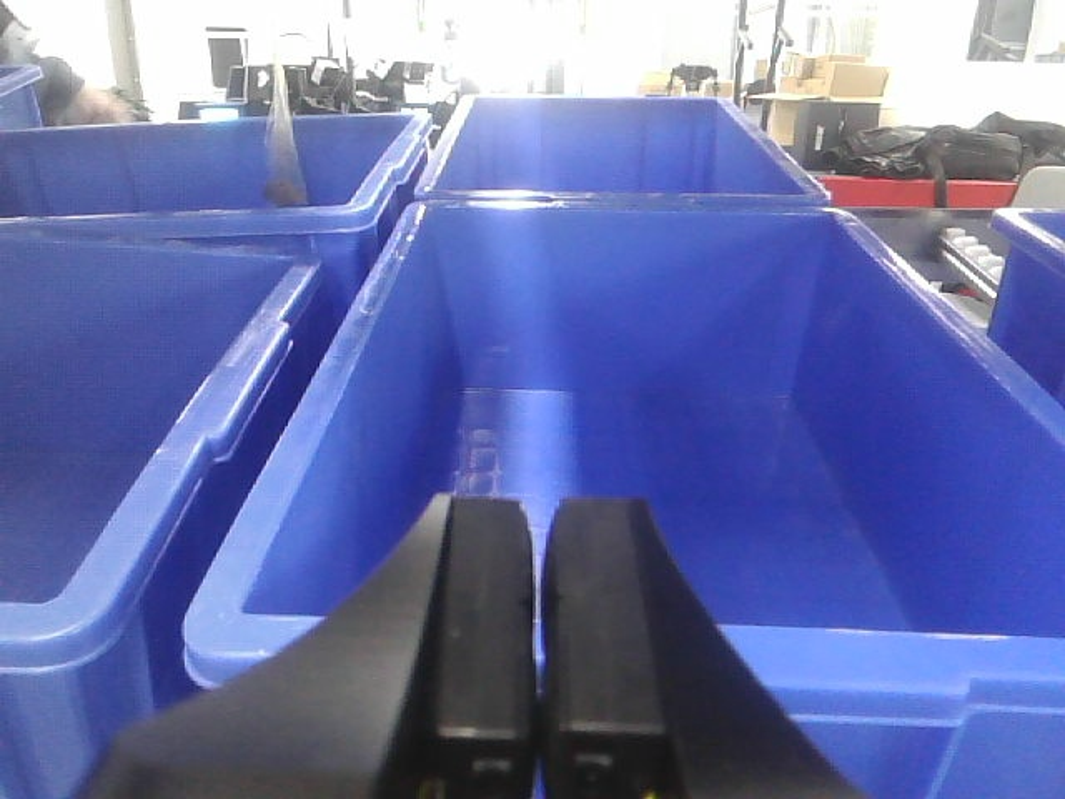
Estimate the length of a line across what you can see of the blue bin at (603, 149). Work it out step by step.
Physical size ≈ 34.0 cm
Opposite edges: (437, 146), (783, 153)
Size in the image = √((783 − 437)² + (153 − 146)²) = 346 px
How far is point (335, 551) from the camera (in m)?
0.38
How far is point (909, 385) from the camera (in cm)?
49.8
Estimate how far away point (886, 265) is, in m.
0.55
